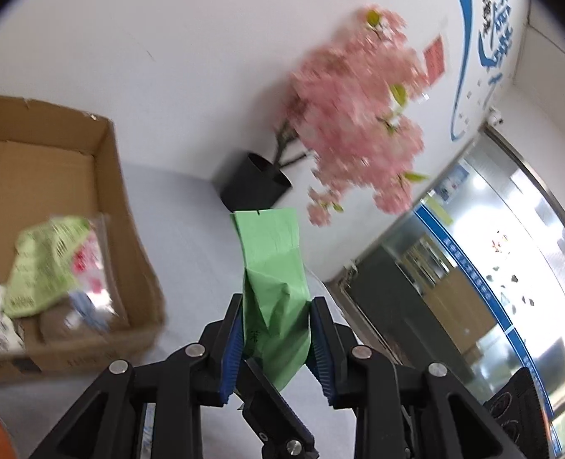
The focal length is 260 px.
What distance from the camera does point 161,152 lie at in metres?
0.448

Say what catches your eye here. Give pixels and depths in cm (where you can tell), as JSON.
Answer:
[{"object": "light green pouch", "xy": [43, 267]}, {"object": "black pot", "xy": [256, 184], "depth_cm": 54.5}, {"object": "cardboard box", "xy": [122, 205], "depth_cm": 24.3}, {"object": "green paper packet", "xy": [272, 280], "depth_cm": 11.4}]

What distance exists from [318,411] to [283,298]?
0.284 metres

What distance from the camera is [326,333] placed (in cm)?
9.3

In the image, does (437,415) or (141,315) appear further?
(141,315)

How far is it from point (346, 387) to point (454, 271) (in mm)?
2327

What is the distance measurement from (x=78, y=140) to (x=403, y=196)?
581mm

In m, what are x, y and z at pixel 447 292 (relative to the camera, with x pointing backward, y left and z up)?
(-1.862, -1.444, -0.546)

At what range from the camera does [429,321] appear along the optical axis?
1.938 meters

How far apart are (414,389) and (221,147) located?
553 millimetres

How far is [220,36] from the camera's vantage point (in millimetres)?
330

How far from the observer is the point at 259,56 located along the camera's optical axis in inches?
15.76

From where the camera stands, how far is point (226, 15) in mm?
300

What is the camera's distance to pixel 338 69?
0.449 metres

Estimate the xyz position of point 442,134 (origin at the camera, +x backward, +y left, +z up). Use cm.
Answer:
(-125.6, -96.3, 57.4)

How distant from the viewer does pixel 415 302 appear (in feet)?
6.685

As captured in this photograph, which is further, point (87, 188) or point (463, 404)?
point (87, 188)

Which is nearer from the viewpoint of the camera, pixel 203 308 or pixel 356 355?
pixel 356 355
